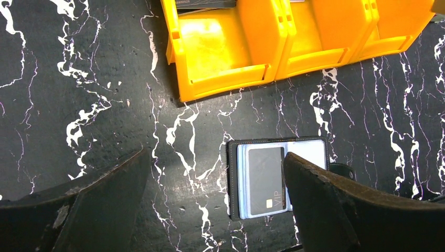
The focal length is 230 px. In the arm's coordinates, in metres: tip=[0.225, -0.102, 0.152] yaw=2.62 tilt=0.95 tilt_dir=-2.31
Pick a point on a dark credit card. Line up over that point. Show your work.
Dark credit card: pixel (266, 181)
Where the gripper would land: (184, 147)
Error right in the image ≈ 0.107 m
Error up in the image ≈ -0.046 m
Image right, in the arm's axes = (cos(yaw), sin(yaw)) = (cos(2.62), sin(2.62)) = (-0.867, 0.498)
Image up, in the arm's axes = (-sin(yaw), cos(yaw)) = (-0.498, -0.867)
Move = error right * image right + error up * image up = 0.107 * (-0.867, 0.498) + (-0.046) * (-0.498, -0.867) = (-0.070, 0.093) m
Goal = tip + move = (0.225, -0.102) + (-0.070, 0.093) = (0.155, -0.009) m
Length of the move = sqrt((-0.070)^2 + 0.093^2) = 0.116 m
Lined up before moving (within 0.02 m)? 0.116 >= 0.02, so no
